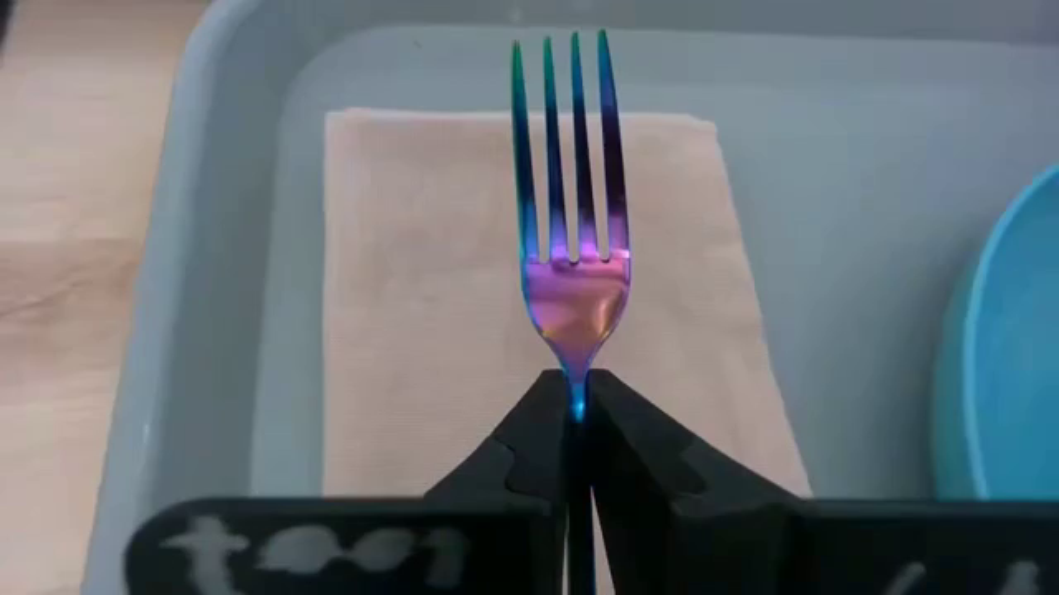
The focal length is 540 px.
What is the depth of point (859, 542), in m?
0.04
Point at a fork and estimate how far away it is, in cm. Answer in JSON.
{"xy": [575, 283], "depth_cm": 10.5}
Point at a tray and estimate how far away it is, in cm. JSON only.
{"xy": [881, 101], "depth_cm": 20.3}
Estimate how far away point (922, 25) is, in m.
0.21
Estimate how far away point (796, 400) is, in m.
0.15
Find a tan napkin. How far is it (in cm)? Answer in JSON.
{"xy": [436, 352], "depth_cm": 14.3}
